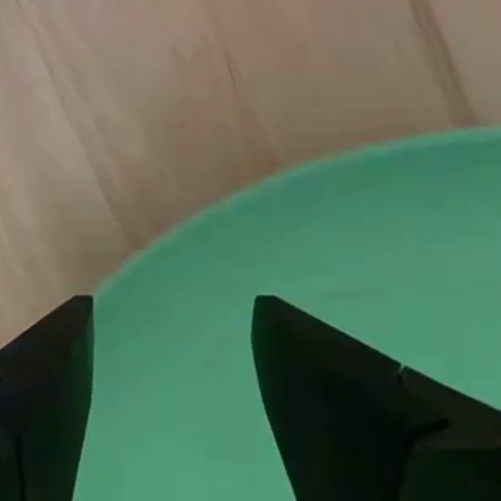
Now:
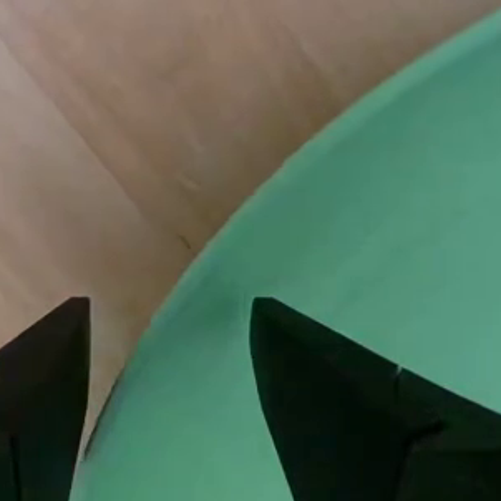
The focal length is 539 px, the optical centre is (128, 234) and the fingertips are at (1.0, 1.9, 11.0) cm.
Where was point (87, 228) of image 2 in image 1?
[79, 233]
